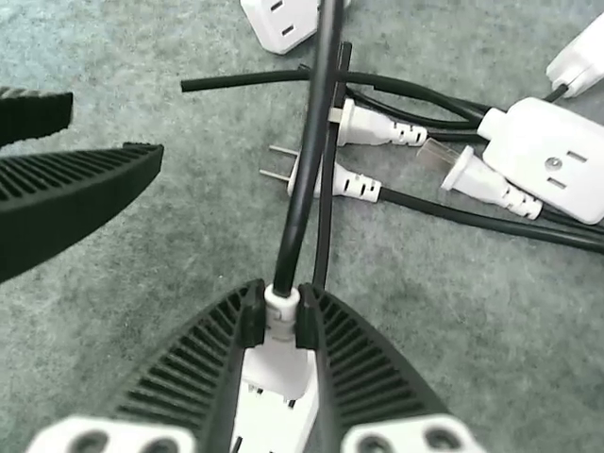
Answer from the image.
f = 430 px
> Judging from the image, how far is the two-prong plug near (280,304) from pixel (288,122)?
Straight line: 99 mm.
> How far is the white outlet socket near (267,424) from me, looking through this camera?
Depth: 150 mm.
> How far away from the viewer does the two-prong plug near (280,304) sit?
Roughly 125 mm from the viewpoint.
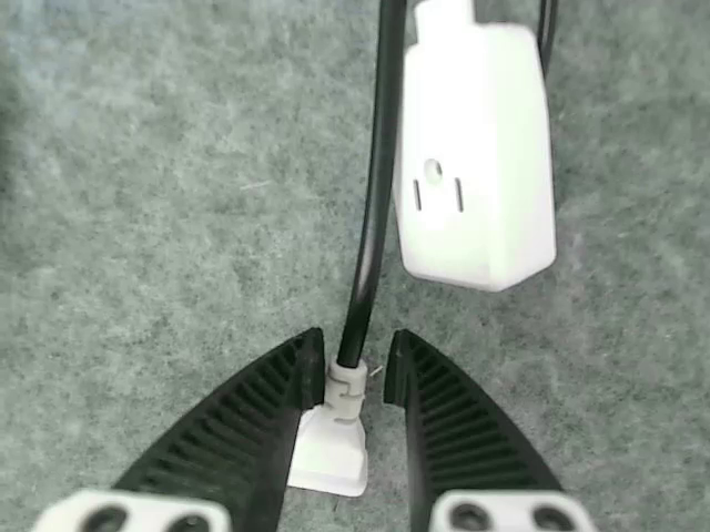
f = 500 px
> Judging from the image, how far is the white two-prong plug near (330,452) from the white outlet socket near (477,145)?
Straight line: 89 mm.
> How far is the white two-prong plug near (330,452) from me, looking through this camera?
Depth: 137 mm.
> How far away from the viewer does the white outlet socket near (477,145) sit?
Roughly 100 mm from the viewpoint.
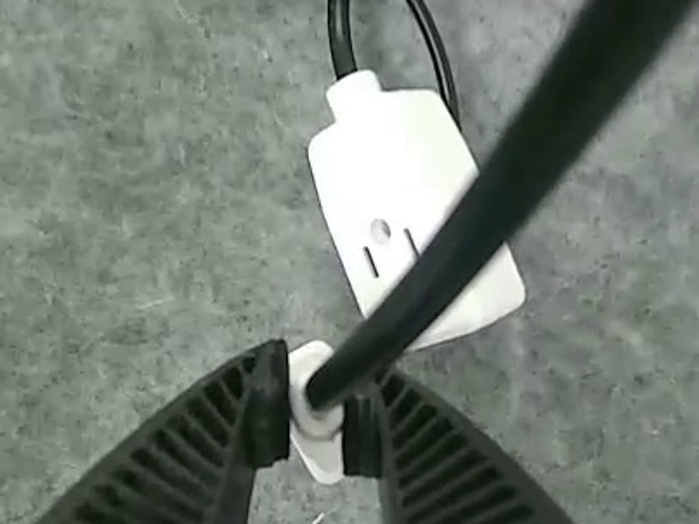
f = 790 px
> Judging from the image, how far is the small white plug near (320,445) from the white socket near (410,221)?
Straight line: 48 mm.
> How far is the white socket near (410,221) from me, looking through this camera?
Depth: 155 mm.
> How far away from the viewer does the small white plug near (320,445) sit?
Roughly 130 mm from the viewpoint.
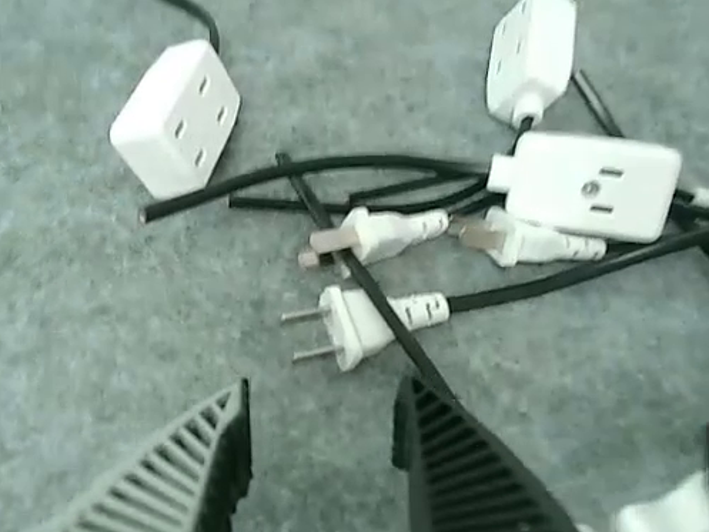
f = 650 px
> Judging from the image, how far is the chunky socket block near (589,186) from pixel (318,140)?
Straight line: 88 mm.
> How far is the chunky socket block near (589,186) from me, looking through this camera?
Depth: 202 mm.
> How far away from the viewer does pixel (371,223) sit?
Roughly 185 mm from the viewpoint.
